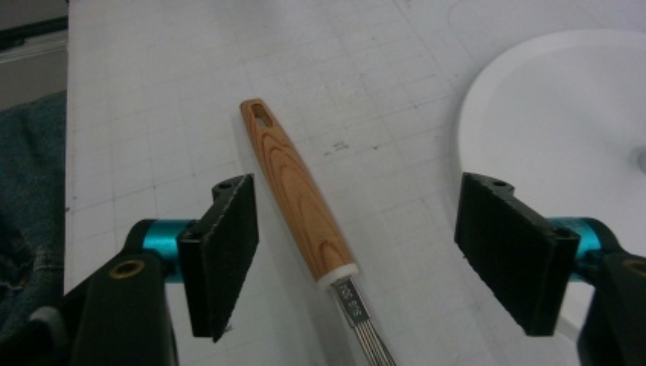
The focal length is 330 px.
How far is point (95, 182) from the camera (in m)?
0.19
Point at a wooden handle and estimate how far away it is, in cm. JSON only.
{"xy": [297, 194], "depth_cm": 16.0}
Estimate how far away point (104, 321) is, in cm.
4.8
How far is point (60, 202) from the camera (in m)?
0.25
